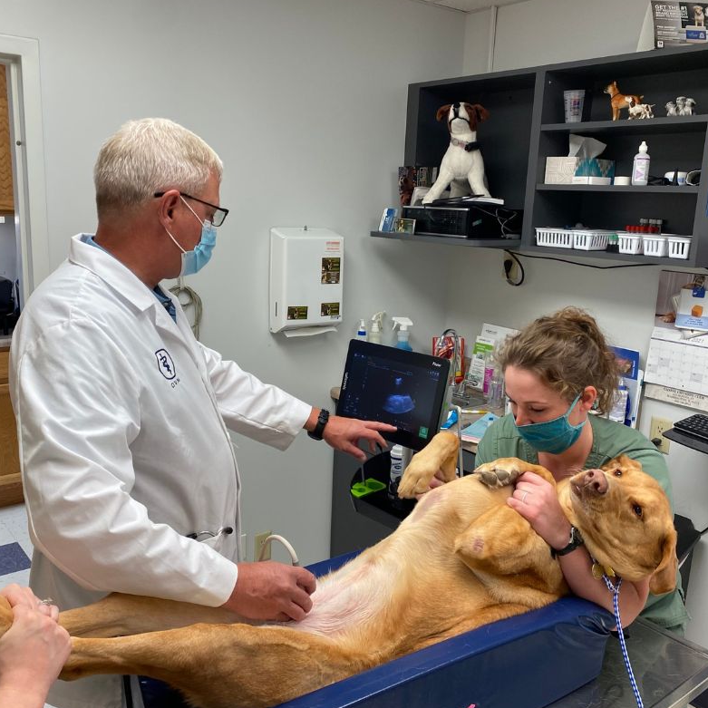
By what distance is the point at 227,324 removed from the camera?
2594mm

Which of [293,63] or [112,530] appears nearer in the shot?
[112,530]

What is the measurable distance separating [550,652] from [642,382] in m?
1.61

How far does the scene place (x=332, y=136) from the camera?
2699 millimetres

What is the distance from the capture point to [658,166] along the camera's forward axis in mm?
2363

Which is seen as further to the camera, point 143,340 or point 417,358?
point 417,358

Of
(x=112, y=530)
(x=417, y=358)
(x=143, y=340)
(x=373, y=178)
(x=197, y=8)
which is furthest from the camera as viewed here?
(x=373, y=178)

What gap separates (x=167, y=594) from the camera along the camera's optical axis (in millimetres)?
1079

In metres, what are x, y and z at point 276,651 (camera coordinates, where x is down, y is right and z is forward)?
(0.43, -0.11, 1.01)

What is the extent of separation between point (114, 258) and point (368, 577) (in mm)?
749

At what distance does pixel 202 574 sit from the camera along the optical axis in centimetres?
108

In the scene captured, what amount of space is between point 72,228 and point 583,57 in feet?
6.26

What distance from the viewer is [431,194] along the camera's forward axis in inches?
105

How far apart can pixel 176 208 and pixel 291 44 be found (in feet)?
4.84

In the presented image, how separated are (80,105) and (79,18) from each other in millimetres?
250

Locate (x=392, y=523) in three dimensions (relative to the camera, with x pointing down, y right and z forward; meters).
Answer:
(0.47, 0.11, 1.93)

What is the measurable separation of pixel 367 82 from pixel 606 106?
0.90 m

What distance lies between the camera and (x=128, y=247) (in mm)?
1343

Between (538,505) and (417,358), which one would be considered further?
(417,358)

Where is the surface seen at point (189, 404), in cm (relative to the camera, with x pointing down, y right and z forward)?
(10, -31, 133)

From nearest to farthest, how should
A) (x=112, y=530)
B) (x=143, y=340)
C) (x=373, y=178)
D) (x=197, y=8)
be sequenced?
(x=112, y=530) → (x=143, y=340) → (x=197, y=8) → (x=373, y=178)

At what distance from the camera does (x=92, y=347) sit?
1.16m

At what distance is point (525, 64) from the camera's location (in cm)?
278
